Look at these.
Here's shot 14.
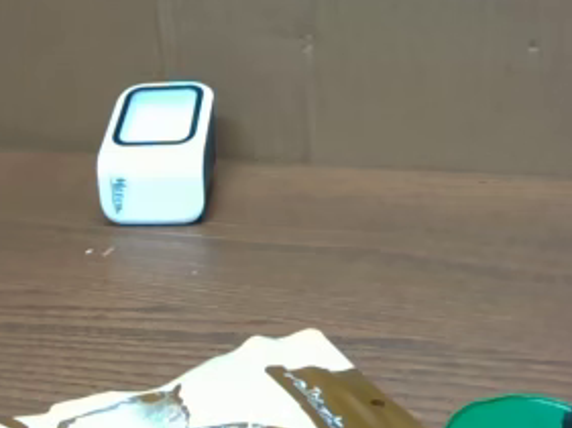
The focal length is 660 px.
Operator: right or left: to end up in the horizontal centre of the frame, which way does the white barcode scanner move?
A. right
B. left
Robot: A. right
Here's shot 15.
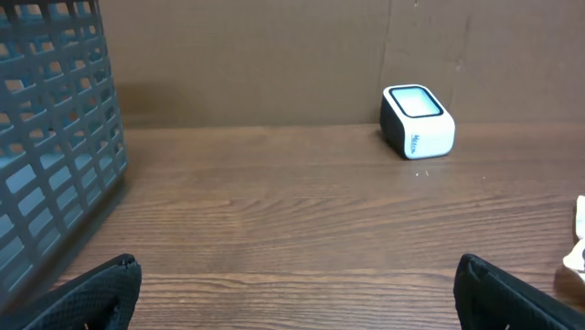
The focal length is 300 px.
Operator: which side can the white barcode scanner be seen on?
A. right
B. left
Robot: A. right
